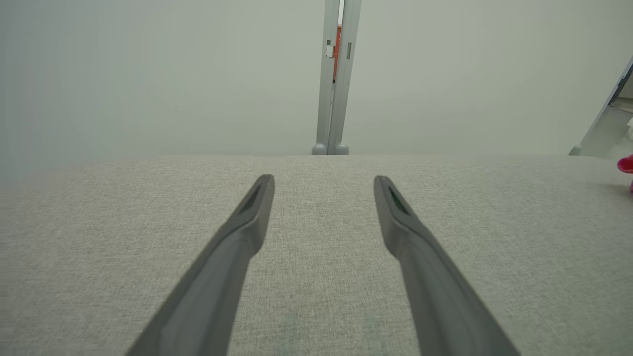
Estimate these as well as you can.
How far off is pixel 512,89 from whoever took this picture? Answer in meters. 0.701 meters
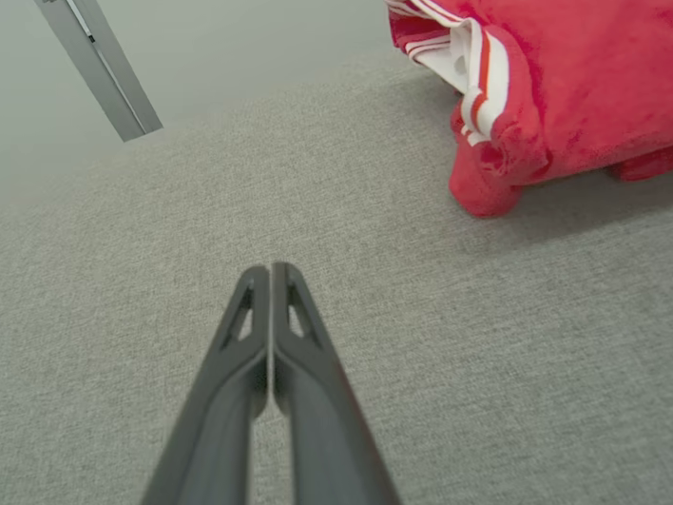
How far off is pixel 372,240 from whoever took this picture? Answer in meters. 0.231 meters
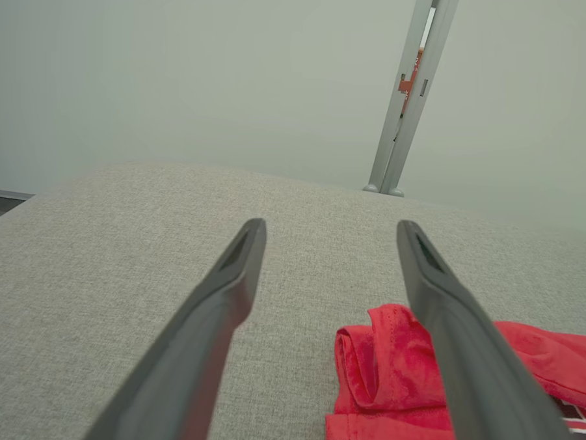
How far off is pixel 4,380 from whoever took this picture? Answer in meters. 0.191 meters
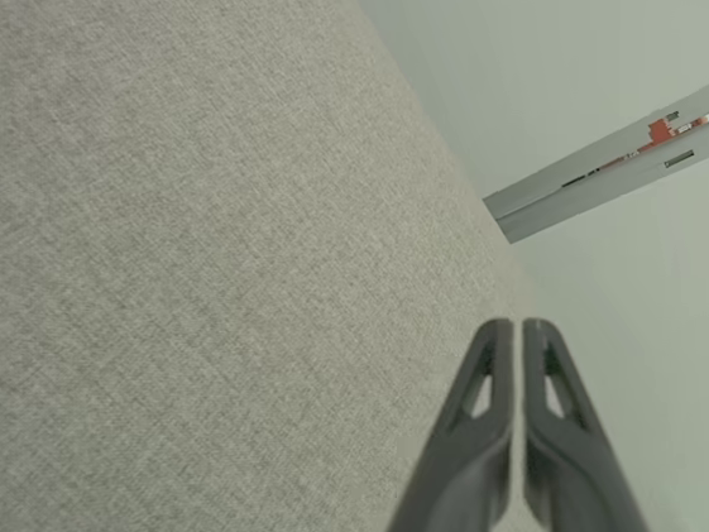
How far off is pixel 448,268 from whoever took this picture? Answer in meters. 0.336 meters
